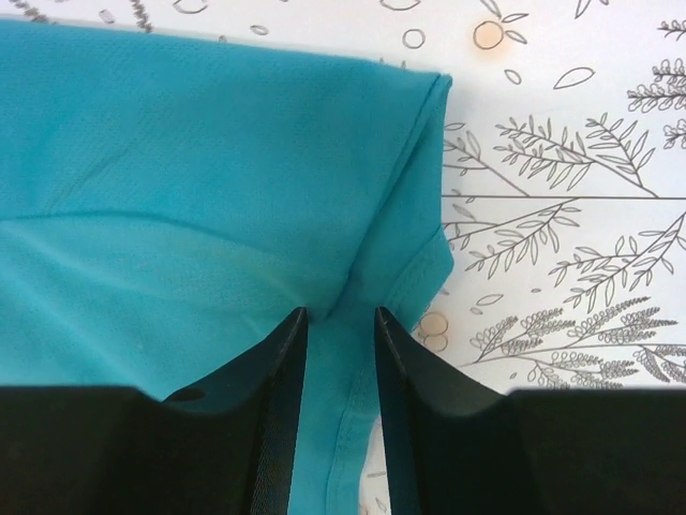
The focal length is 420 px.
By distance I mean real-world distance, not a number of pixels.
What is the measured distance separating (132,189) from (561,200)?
15.0 cm

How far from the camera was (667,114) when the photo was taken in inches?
5.01

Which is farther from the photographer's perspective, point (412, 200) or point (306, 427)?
point (306, 427)

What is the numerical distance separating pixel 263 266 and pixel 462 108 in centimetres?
8.7

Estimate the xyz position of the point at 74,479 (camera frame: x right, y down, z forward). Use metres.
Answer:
(-0.019, 0.016, 0.030)

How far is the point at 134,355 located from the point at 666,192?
20.4 cm

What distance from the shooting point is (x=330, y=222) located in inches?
5.76

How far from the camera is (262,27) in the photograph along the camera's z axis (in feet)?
0.437

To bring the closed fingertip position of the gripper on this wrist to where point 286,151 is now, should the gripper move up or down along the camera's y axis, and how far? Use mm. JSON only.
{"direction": "up", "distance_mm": 56}

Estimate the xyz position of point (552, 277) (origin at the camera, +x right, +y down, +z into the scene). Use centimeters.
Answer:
(7.3, 0.5, 14.6)

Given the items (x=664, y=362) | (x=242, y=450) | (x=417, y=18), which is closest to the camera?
(x=242, y=450)

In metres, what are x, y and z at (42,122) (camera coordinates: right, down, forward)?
(-0.107, -0.049, 0.147)

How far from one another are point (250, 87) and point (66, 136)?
70 mm

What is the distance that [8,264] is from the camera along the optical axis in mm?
165

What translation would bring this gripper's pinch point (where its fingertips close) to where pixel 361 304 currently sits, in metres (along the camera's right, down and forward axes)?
(0.008, -0.004, 0.007)

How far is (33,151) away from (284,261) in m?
0.099

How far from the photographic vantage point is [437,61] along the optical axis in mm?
130

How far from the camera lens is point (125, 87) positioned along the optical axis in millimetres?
140

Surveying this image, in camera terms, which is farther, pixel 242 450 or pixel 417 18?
pixel 417 18

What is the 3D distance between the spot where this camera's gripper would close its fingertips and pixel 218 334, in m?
0.054

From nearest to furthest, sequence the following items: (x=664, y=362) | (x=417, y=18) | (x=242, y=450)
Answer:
1. (x=242, y=450)
2. (x=417, y=18)
3. (x=664, y=362)

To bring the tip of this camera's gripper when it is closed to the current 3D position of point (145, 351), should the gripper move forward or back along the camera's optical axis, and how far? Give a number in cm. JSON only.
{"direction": "forward", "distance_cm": 2.4}

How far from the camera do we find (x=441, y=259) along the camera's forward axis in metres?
0.146

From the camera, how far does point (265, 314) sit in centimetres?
16.3

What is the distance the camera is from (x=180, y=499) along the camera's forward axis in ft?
0.150

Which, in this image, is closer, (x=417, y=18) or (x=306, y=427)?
(x=417, y=18)

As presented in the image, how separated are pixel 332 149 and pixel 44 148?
10.5 cm
